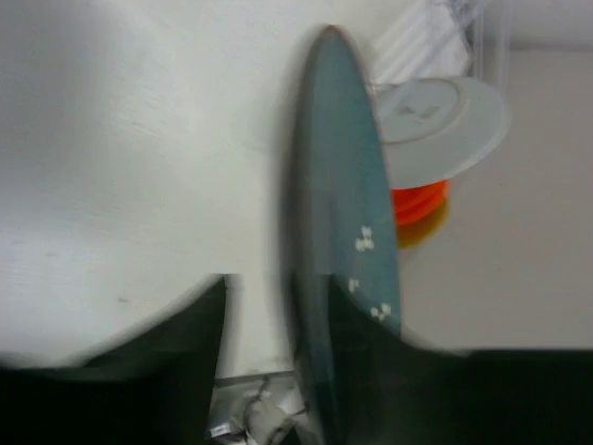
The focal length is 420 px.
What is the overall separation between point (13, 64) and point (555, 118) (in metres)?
0.850

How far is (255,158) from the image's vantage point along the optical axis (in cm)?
51.3

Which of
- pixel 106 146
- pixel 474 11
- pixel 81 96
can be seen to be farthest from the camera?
pixel 474 11

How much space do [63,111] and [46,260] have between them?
13.3cm

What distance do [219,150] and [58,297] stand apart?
22.2 centimetres

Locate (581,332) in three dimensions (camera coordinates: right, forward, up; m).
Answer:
(0.484, 0.703, -0.186)

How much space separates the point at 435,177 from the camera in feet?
1.487

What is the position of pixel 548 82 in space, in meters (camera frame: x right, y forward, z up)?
(0.483, 0.808, 0.268)

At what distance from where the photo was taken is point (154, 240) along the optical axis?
1.464ft

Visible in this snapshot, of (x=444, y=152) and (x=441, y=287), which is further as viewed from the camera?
(x=441, y=287)

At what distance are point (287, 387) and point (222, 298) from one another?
66.8 centimetres

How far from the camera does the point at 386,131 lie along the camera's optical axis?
50.9 cm

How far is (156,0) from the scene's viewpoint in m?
0.362

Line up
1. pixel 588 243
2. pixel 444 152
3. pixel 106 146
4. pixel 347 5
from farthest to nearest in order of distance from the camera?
pixel 588 243 > pixel 347 5 > pixel 444 152 > pixel 106 146

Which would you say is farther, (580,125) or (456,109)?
(580,125)

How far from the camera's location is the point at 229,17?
0.420m

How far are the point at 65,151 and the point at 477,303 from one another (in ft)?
2.455

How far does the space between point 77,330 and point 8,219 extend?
0.138 meters

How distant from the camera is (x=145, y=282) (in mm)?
456

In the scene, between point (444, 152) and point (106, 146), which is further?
point (444, 152)

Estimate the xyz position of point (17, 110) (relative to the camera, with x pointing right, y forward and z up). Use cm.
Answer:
(-21.2, 31.4, 8.5)

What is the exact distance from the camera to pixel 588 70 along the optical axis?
0.772m

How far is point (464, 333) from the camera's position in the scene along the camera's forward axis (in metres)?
0.815
